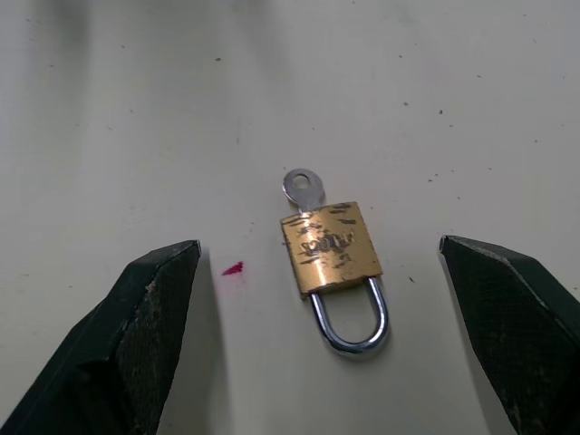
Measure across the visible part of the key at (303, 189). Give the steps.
Actual size: about 1.3 cm
Edges: (286, 195), (322, 183)
Size in pixels = sqrt((322 - 286)^2 + (195 - 183)^2) = 38 px
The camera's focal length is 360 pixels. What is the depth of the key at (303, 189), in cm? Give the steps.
Distance from the camera = focal length * actual size / size in pixels = 360 * 1.3 / 38 = 12.3 cm
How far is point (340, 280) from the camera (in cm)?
9.5
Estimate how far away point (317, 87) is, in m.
0.135
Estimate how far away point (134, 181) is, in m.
0.116
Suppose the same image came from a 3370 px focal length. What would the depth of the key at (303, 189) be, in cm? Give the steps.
Distance from the camera = focal length * actual size / size in pixels = 3370 * 1.3 / 38 = 115.3 cm
